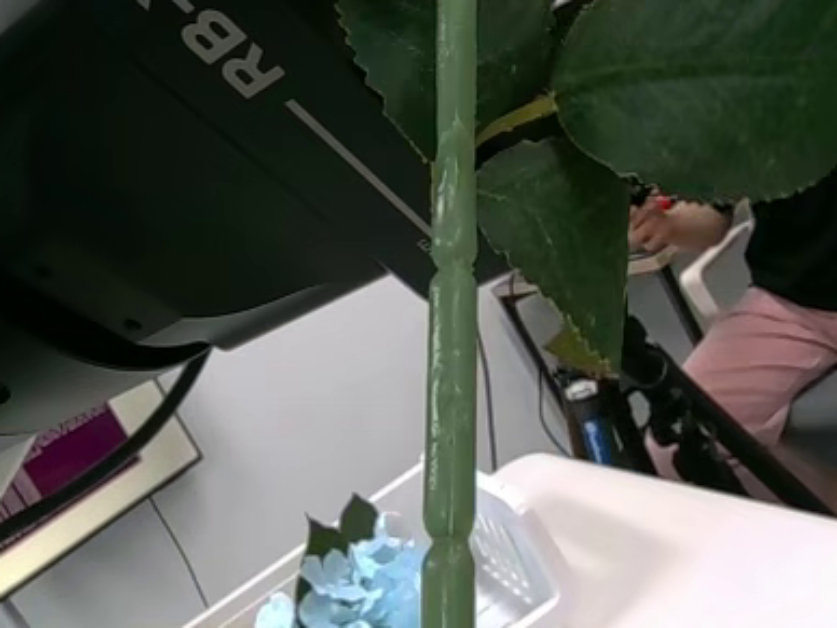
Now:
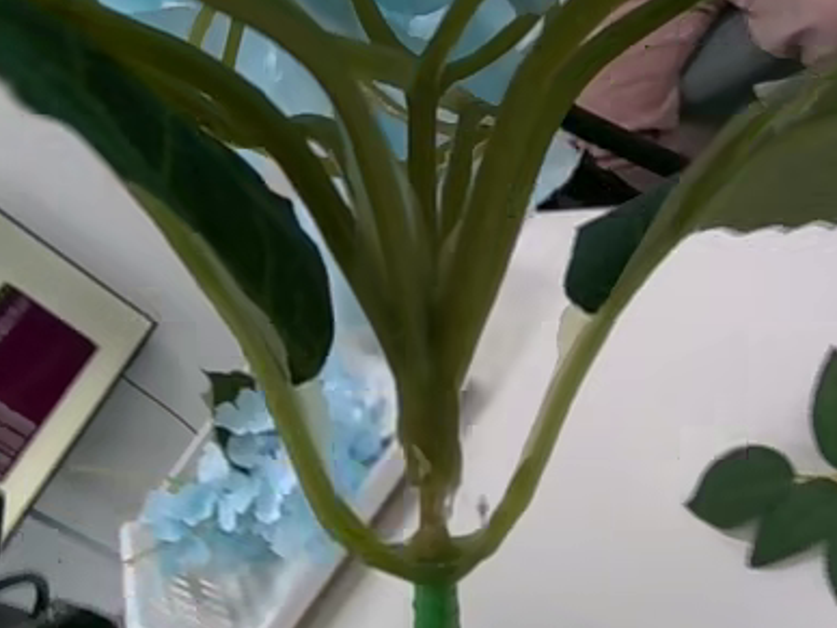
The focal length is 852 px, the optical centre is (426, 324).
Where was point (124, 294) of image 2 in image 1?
[183, 420]
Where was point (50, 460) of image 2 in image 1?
[46, 555]
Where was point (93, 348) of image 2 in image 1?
[135, 461]
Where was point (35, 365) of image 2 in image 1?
[74, 456]
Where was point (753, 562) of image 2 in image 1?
out of view
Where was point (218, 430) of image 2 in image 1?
[300, 581]
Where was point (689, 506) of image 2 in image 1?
out of view
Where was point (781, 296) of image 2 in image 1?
out of view
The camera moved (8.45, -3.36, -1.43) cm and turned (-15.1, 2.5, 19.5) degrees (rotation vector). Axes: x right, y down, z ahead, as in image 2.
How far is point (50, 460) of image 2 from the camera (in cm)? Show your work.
Same point in image 1: (46, 555)
Lens distortion: small
Without the rotation = (46, 555) rotated by (15.1, -2.5, -19.5) degrees = (82, 446)
Shift in x = 82 - 50 = 32 px
Pixels from centre = 82 - 426 = -344 px
Depth = (focal length * move right - pixels from centre * move ahead) / shift = (852 * 8.45 - (-344) * (-1.43)) / 32 = (7199.4 - 491.92) / 32 = 6707.48 / 32 = 209.6 cm
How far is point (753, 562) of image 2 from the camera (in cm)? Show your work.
Same point in image 1: out of view, so can't triangulate
Depth ~ 42.3 cm
